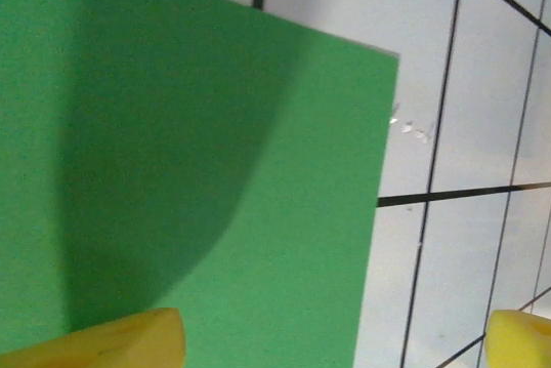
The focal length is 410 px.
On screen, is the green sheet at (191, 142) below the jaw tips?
No.

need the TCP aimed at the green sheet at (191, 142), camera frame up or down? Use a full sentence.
In this camera frame, the fingers aim at the green sheet once they move up.

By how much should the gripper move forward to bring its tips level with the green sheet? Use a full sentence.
The approach depth from the fingertips to the green sheet is about 0.9 inches.

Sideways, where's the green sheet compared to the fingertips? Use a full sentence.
Laterally, the green sheet lies away from the gripper tips by 1.3 inches left.

